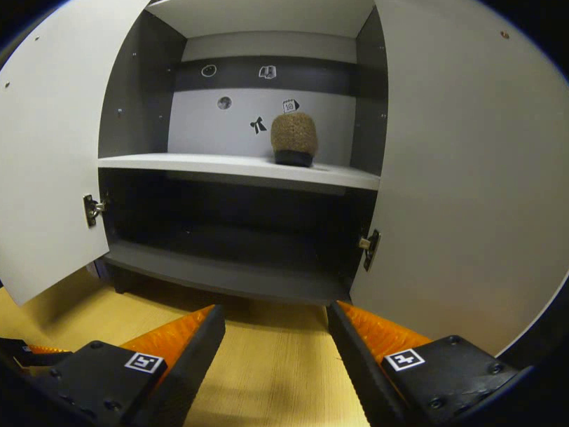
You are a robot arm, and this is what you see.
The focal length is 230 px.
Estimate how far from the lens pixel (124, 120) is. around 338 millimetres
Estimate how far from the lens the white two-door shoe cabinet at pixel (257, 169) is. around 269 millimetres
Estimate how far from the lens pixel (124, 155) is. around 371 millimetres
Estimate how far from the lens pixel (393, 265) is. around 209 millimetres
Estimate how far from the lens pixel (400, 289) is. around 185 millimetres
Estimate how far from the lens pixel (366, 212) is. around 321 millimetres
